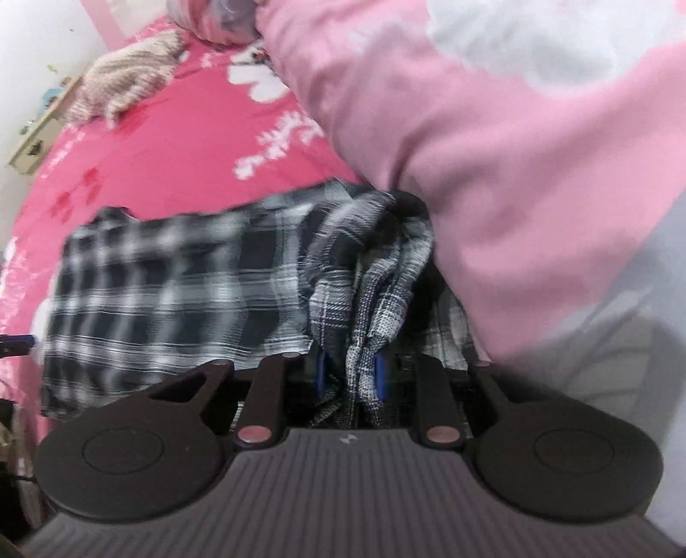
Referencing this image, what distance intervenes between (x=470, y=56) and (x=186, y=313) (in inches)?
7.68

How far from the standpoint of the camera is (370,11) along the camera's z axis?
11.8cm

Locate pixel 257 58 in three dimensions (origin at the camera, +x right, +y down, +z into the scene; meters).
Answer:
(-0.125, -0.302, 0.342)

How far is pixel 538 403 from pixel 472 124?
83 millimetres

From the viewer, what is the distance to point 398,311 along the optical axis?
11.1 cm

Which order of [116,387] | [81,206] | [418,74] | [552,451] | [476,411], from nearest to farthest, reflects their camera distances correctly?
[552,451] < [476,411] < [418,74] < [116,387] < [81,206]

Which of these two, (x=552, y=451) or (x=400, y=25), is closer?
(x=552, y=451)

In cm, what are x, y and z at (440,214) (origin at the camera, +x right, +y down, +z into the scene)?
(3.5, -2.6, 11.9)

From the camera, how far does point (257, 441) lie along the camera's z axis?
0.056 m

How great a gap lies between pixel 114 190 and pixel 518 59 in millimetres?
432

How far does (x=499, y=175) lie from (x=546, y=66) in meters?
0.039

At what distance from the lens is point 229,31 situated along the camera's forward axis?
0.320m

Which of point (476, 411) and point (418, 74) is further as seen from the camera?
point (418, 74)

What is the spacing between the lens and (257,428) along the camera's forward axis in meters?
0.060

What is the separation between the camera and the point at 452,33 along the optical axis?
0.085 meters

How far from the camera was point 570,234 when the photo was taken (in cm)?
6.8

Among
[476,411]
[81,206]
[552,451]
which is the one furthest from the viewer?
[81,206]

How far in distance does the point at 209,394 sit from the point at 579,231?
0.334 feet

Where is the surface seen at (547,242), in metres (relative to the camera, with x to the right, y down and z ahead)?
(0.055, -0.011, 0.076)

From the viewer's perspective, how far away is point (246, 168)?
253 mm

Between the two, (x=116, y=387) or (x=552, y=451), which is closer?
(x=552, y=451)

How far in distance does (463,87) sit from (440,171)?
0.106ft

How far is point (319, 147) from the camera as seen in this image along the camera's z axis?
23.3cm
